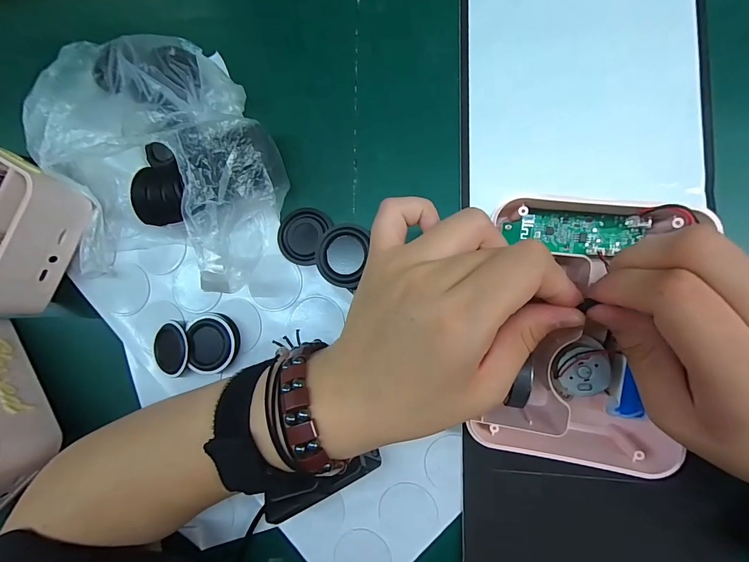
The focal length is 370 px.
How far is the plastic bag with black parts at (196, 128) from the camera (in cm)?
24.6
